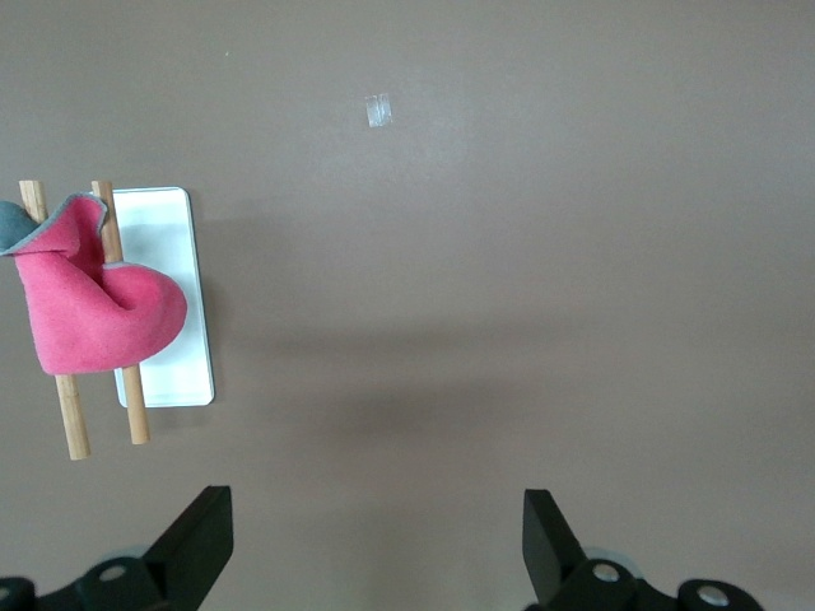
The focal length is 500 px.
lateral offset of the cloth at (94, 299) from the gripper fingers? Roughly 248 mm left.
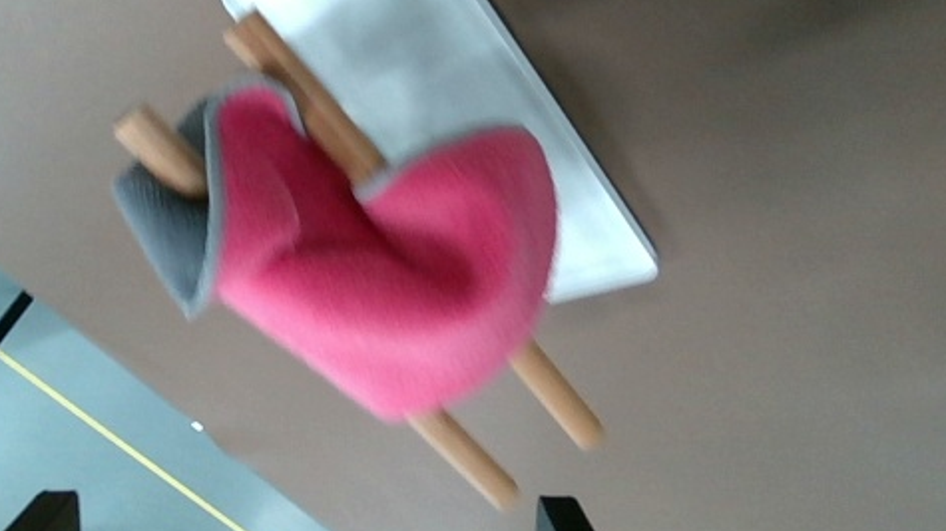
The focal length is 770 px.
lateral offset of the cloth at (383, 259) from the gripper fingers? Roughly 18 mm right.
